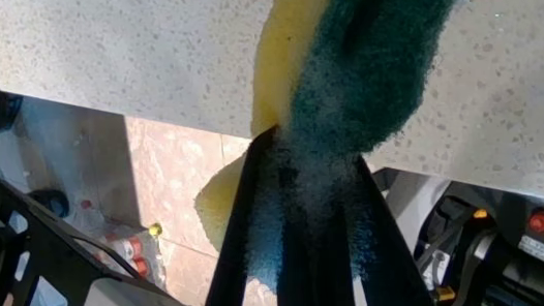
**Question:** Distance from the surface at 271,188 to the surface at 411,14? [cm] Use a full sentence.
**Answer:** From the surface at 411,14 to the surface at 271,188 it is 3.6 cm.

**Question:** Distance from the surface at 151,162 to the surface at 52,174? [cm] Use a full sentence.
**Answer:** From the surface at 52,174 to the surface at 151,162 it is 55.4 cm.

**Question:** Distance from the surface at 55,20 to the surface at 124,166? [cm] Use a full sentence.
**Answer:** From the surface at 124,166 to the surface at 55,20 it is 156.3 cm.

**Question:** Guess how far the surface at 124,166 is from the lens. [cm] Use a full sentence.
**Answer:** The distance between the lens and the surface at 124,166 is 198.8 cm.

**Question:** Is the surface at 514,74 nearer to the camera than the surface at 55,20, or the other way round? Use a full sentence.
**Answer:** Between the surface at 55,20 and the surface at 514,74, the one more in the foreground is the surface at 514,74.

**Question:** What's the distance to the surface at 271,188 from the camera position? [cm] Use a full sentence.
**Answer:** From where the picture was taken, the surface at 271,188 is about 10.8 cm away.

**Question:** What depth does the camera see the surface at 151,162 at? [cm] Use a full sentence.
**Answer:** From where the picture was taken, the surface at 151,162 is about 189.7 cm away.

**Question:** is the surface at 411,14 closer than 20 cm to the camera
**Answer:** yes

